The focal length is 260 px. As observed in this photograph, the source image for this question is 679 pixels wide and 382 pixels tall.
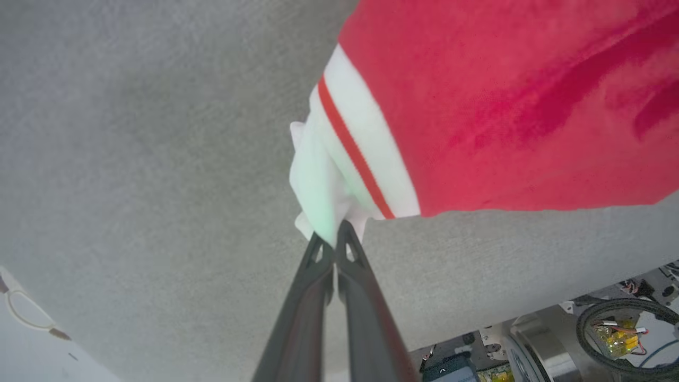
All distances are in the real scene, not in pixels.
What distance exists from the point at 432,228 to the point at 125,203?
23.9 centimetres

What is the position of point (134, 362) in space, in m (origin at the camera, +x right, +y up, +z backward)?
(-0.217, -0.189, -0.267)

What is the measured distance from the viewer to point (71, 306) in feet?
0.831

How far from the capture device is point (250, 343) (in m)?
0.247

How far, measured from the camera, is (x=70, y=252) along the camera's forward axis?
9.16 inches

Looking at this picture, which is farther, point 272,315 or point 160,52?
point 272,315

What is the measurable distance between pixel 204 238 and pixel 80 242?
0.425ft

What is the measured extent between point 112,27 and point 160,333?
0.264 metres

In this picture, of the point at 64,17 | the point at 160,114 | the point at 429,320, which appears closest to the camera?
the point at 64,17

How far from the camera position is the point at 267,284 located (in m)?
0.217

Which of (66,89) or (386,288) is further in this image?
(386,288)

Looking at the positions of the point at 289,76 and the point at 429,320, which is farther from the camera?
the point at 429,320

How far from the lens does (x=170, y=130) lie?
0.601 ft

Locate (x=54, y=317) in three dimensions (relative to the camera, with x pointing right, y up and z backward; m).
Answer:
(-0.295, -0.138, -0.255)

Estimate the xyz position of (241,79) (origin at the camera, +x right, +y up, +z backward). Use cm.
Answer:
(-6.2, 6.9, -16.9)

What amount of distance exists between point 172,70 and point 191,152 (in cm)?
5.6

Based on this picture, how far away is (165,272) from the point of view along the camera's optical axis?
222 millimetres

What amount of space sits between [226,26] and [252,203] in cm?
11.8

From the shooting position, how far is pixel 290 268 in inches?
8.26

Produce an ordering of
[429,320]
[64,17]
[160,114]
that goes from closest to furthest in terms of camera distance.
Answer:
[64,17], [160,114], [429,320]

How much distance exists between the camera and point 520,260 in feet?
0.652

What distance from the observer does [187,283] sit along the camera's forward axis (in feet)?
0.734

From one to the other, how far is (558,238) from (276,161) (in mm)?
216
